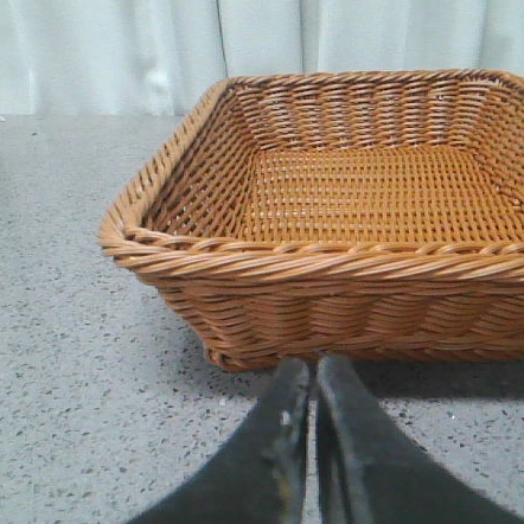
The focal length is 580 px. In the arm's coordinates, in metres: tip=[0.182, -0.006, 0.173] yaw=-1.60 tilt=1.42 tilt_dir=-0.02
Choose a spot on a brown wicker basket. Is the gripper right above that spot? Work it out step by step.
Brown wicker basket: at (404, 268)
Spot straight below the gripper: below the picture
Offset right in the picture ~ 0.032 m
Offset up in the picture ~ 0.078 m
Picture right, in the arm's axes = (cos(yaw), sin(yaw)) = (cos(-1.60), sin(-1.60)) = (-0.029, -1.000)
Picture up, in the arm's axes = (-sin(yaw), cos(yaw)) = (1.000, -0.029)
Move = offset right * picture right + offset up * picture up = 0.032 * (-0.029, -1.000) + 0.078 * (1.000, -0.029) = (0.077, -0.034) m
Goal = tip + move = (0.182, -0.006) + (0.077, -0.034) = (0.259, -0.040) m
Length of the move = sqrt(0.077**2 + (-0.034)**2) = 0.084 m
Lined up (within 0.02 m)? 0.084 >= 0.02, so no
